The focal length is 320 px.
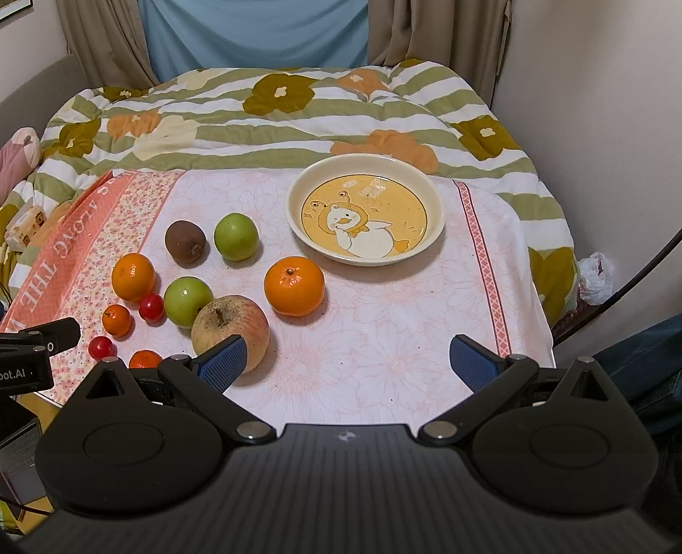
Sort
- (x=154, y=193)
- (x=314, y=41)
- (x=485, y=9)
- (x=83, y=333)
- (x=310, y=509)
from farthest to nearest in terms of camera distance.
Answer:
(x=314, y=41)
(x=485, y=9)
(x=154, y=193)
(x=83, y=333)
(x=310, y=509)

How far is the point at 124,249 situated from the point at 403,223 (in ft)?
1.274

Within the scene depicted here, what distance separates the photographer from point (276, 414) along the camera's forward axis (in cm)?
26.0

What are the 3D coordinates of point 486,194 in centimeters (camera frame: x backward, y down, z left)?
(-43.7, -10.4, -21.3)

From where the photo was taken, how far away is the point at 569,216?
861 millimetres

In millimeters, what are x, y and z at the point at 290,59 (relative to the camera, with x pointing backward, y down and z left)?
(-1320, -1008, 272)

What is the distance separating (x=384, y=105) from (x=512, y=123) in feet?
2.213

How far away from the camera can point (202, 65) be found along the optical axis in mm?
1289

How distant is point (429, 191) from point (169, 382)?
1.282ft

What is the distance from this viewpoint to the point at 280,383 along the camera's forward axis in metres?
0.278

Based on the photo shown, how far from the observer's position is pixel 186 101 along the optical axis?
0.987m

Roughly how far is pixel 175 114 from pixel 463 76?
1259 mm

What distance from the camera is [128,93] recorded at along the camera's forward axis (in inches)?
44.20

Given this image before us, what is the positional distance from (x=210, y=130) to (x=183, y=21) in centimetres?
91.5

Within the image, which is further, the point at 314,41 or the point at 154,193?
the point at 314,41

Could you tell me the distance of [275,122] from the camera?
87.8 centimetres

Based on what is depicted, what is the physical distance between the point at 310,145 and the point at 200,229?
20.69 inches

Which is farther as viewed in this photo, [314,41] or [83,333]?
[314,41]

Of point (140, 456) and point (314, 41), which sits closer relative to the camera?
point (140, 456)

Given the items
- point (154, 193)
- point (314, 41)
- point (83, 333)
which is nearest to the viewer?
point (83, 333)

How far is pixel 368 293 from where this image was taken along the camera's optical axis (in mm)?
340

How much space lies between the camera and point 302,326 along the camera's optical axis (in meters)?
0.316

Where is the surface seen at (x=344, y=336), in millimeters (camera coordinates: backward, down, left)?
(-310, 72, 1)
